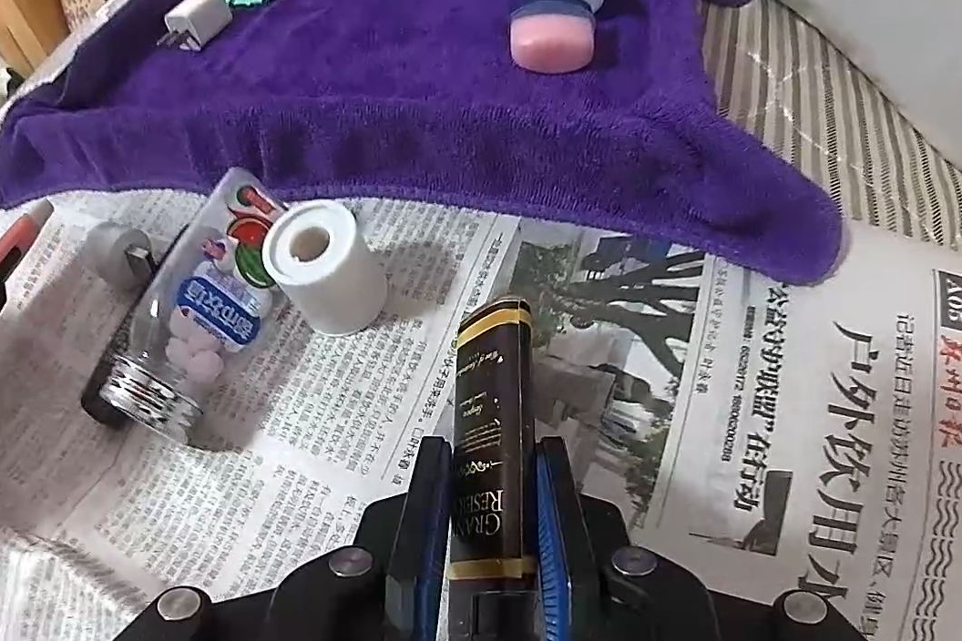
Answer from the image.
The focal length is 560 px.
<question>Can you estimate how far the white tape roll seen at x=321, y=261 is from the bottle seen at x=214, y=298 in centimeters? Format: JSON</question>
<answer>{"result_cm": 3.4}</answer>
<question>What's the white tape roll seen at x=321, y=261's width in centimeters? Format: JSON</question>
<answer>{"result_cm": 2.5}</answer>
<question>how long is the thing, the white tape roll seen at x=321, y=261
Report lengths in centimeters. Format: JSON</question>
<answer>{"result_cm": 4.1}</answer>
